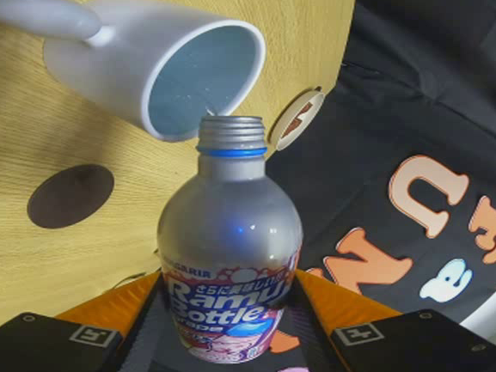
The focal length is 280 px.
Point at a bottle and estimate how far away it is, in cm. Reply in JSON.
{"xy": [229, 221], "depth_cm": 10.1}
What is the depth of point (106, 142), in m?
0.21
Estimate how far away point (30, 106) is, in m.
0.14
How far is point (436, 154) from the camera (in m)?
0.69
